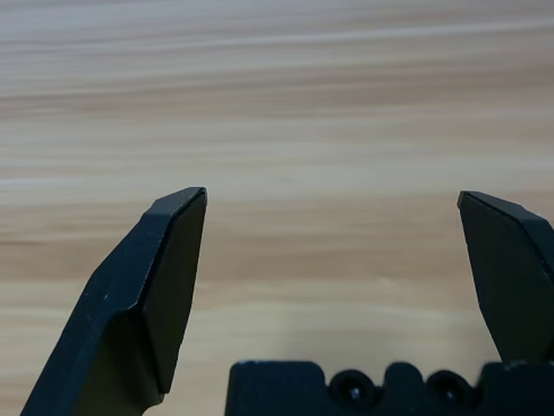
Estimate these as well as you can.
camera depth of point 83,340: 7.6 cm.
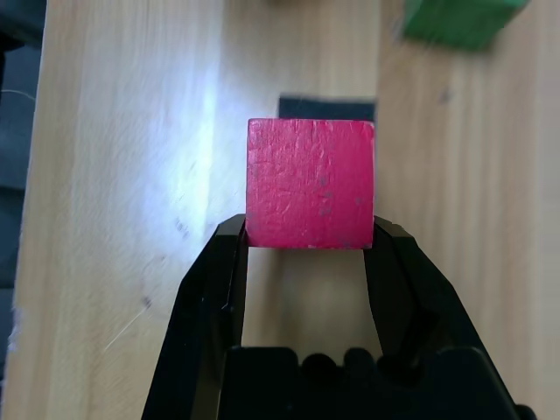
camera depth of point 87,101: 17.6 cm.
